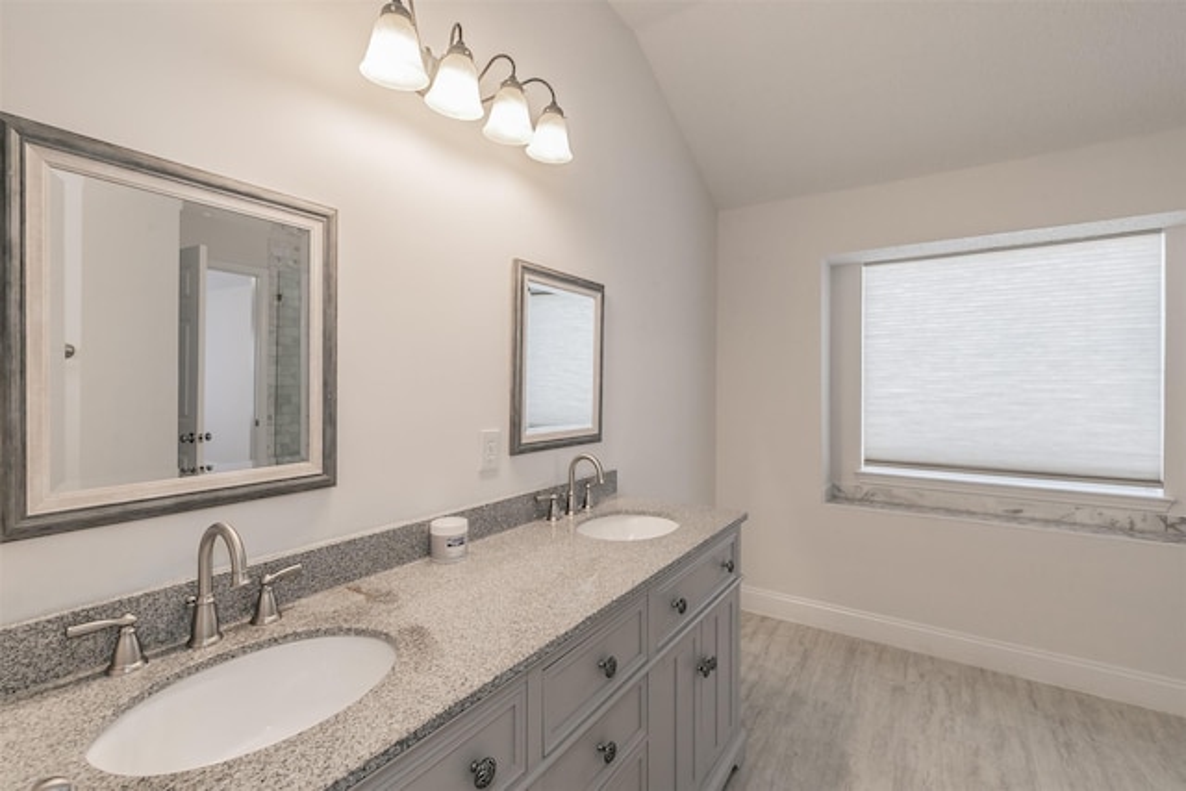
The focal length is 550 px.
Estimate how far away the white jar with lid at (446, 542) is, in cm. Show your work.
Edge pixels: (449, 515), (449, 561)
True size ~ 11.4 cm
Apparent size = 561 - 515 = 46 px
Depth = focal length * true size / apparent size = 550 * 11.4 / 46 = 136.3 cm
